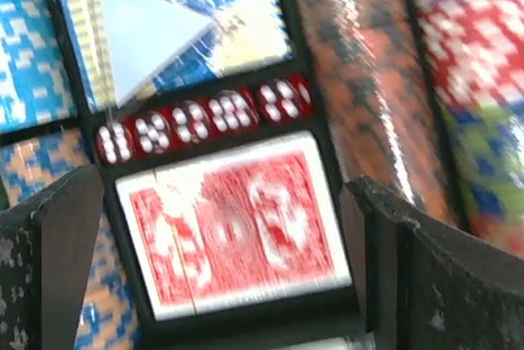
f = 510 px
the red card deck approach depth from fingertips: 1.1 inches
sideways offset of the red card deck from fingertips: Right 0.1 inches
